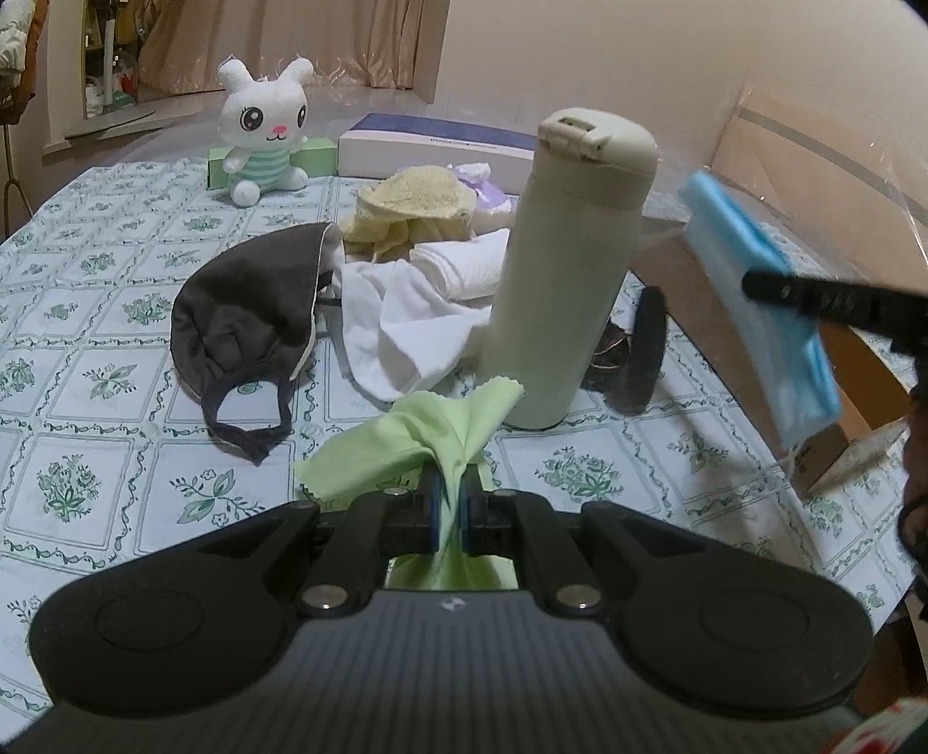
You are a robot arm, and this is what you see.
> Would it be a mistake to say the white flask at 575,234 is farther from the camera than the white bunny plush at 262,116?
yes
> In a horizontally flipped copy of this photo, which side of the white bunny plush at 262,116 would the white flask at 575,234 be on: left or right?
left
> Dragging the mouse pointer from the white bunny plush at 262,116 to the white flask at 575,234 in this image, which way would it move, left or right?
right
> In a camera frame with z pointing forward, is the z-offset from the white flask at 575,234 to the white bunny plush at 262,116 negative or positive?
positive
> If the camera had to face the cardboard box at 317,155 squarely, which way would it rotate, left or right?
left
